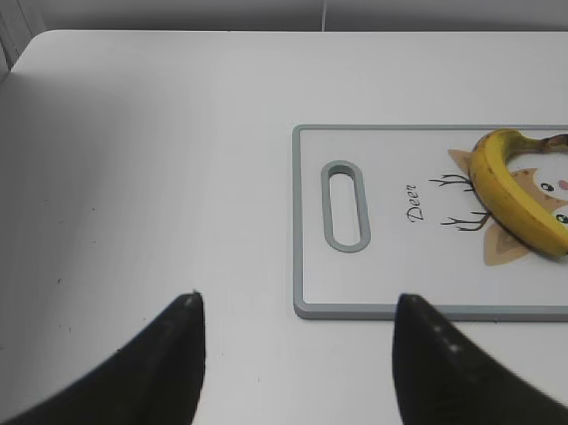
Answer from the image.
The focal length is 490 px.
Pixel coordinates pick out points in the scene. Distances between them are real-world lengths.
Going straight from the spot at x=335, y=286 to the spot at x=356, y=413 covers 99 mm.
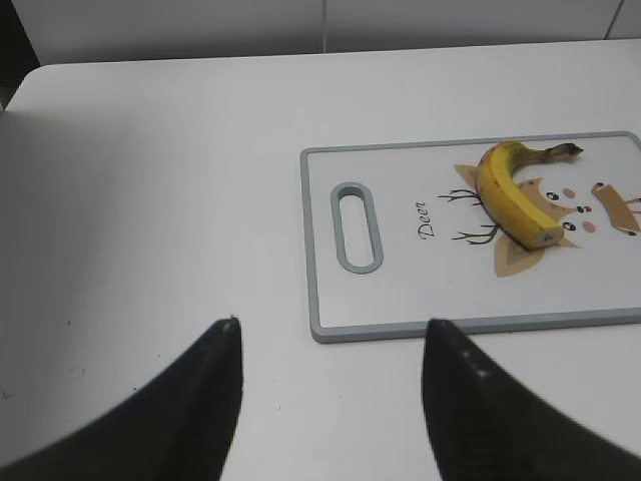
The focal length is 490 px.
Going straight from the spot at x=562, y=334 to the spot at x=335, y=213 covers 218 mm.
